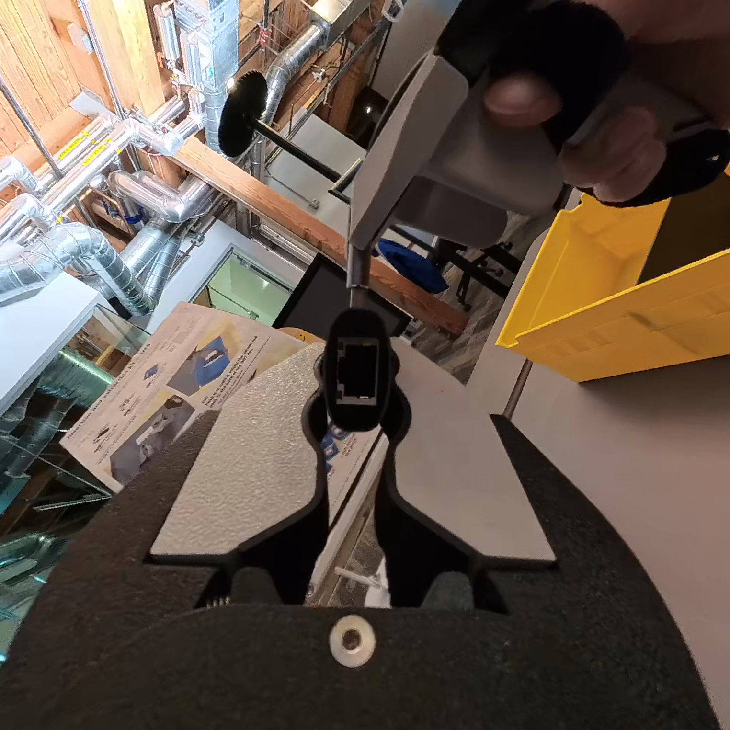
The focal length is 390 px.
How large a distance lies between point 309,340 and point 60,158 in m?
3.115

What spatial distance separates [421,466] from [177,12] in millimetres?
3455

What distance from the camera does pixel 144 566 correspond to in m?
0.060

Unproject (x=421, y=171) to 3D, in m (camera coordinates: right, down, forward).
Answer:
(0.017, -0.060, 0.122)

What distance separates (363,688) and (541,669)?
2.2 cm

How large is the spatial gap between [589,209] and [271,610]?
545mm

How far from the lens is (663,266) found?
1.042 ft

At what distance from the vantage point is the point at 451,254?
2.067 metres

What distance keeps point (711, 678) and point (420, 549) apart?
0.848 feet

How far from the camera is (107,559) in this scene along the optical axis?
60mm

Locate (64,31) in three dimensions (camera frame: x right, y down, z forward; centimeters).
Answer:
(-189.5, -209.3, 242.7)

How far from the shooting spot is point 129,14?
7.236ft

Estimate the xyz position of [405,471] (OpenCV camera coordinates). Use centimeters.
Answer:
(0.8, 2.2, 7.8)

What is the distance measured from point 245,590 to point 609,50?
15.8 cm

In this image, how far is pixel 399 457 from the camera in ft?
0.267

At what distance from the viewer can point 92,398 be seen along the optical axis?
162.19 inches

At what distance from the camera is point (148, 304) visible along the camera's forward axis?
128.92 inches

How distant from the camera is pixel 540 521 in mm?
69
